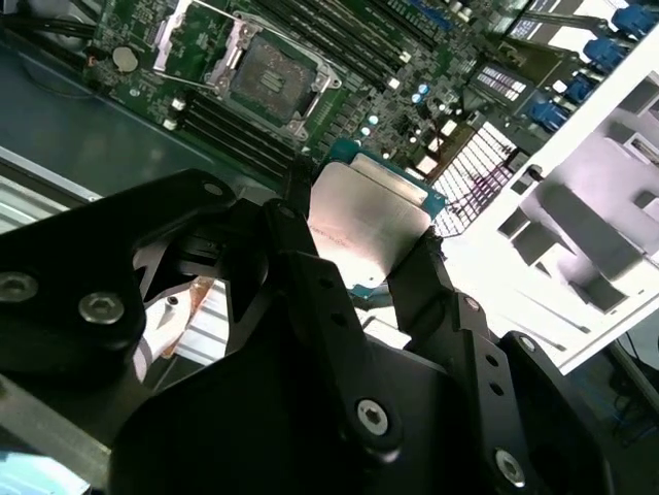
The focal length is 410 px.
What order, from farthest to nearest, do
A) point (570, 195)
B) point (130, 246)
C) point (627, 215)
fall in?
point (627, 215)
point (570, 195)
point (130, 246)

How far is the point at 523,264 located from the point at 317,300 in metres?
0.462

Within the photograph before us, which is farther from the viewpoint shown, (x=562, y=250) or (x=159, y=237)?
(x=562, y=250)

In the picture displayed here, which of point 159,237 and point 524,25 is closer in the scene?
point 159,237

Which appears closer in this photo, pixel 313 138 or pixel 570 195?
pixel 313 138

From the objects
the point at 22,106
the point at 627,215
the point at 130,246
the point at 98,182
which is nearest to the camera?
the point at 130,246

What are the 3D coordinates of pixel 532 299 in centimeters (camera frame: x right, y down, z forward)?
(25.6, 6.7, 50.8)

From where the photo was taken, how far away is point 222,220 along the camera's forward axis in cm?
10.3

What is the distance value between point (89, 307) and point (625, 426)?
260.4cm

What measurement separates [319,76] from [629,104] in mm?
267

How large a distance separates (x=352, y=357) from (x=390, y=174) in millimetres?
81

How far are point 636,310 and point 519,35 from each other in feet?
1.287

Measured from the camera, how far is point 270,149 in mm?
383

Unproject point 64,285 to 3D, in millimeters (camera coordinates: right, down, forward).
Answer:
(-41, 6, 64)

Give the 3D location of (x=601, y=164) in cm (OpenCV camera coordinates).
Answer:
(27.4, -8.1, 40.5)

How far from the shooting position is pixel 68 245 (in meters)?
0.071

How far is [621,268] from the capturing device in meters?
0.309

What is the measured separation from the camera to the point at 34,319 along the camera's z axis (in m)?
0.057

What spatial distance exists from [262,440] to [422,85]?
34.2 centimetres

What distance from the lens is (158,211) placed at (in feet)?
0.292

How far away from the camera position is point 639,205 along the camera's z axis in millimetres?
420

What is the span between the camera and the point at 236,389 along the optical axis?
66 mm

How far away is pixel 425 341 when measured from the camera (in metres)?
0.115
